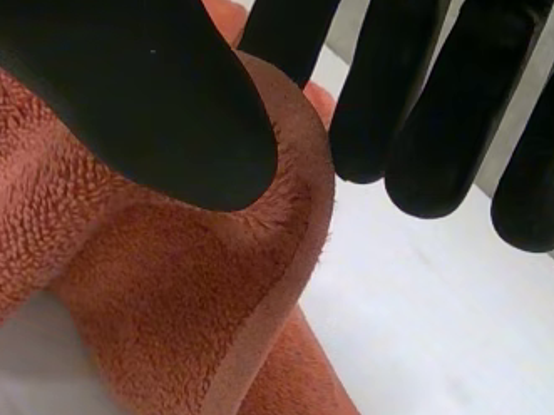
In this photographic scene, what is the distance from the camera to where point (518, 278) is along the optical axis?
50.5 centimetres

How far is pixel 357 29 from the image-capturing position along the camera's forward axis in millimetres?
720

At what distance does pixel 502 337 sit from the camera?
1.349ft

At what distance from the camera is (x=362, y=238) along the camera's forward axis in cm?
40.0

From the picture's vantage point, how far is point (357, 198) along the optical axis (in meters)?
0.44

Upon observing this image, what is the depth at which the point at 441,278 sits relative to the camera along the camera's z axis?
42.1cm

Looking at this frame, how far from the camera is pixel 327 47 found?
73.7 centimetres

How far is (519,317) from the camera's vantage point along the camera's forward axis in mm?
451
